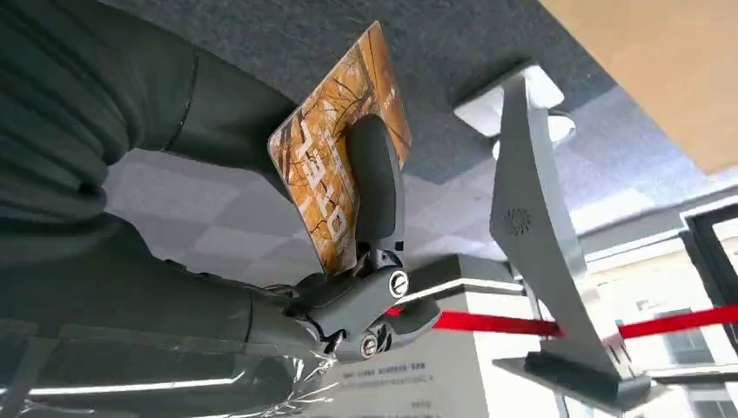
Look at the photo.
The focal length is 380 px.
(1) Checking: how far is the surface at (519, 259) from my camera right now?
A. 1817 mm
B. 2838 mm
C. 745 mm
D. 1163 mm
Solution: D.
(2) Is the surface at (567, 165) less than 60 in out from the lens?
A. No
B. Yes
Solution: A.
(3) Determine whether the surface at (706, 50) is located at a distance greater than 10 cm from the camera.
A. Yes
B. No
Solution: A.
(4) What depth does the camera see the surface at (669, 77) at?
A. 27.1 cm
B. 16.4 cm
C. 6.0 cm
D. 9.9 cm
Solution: A.
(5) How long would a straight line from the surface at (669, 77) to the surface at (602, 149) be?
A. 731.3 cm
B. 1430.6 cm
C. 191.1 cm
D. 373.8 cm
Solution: C.
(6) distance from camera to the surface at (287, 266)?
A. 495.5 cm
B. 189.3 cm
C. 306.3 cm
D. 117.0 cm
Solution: C.
